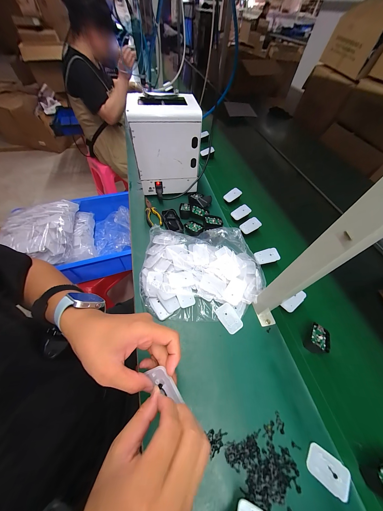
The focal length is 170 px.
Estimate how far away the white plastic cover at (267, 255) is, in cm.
52.3
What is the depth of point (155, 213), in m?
0.619
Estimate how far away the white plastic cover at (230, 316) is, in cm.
42.8
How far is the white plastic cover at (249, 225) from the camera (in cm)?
59.1
